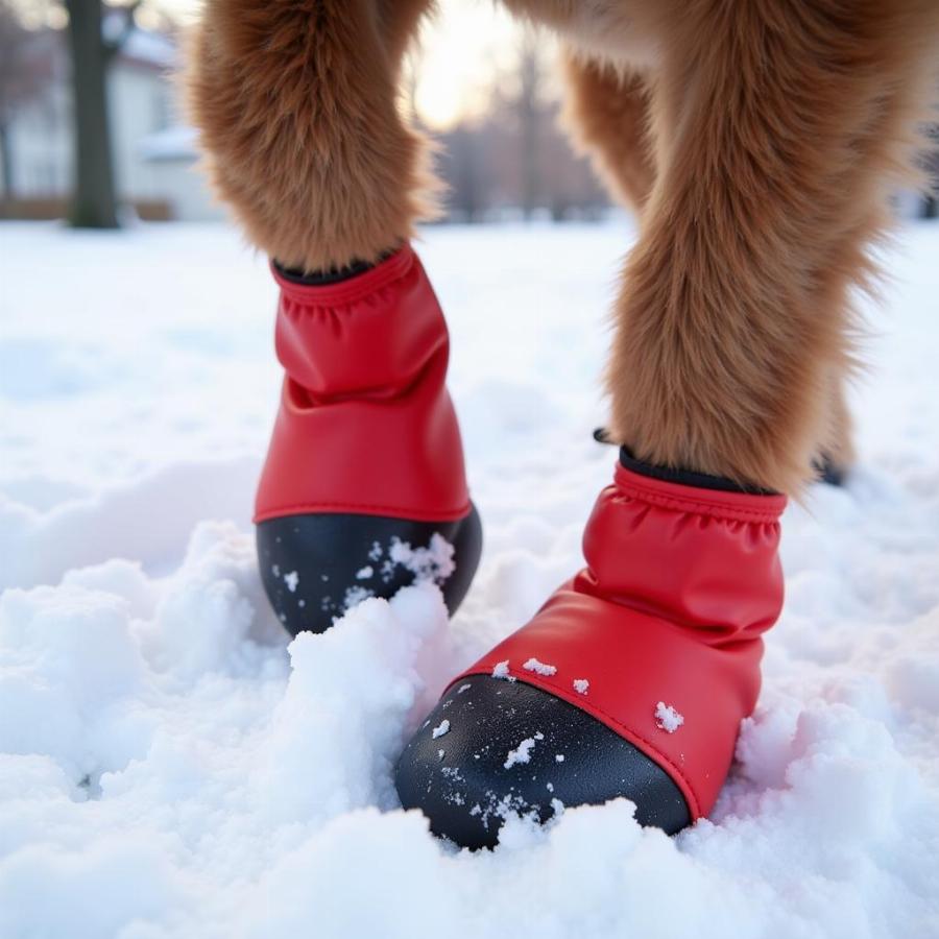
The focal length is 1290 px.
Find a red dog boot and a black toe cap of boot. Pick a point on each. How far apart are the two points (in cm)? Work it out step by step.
Red dog boot: at (615, 668), depth ≈ 33.4 cm
Black toe cap of boot: at (522, 763), depth ≈ 31.3 cm
Offset across the image ≈ 3.2 cm
Depth offset = 33.4 - 31.3 = 2.1 cm
Straight-line distance = √(offset across the image² + depth offset²) = √(3.2² + 2.1²) = 3.8 cm
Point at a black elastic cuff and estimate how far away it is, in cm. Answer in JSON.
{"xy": [687, 476], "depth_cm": 34.9}
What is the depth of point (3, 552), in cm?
44.5
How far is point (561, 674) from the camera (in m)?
0.33
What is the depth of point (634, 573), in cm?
35.1
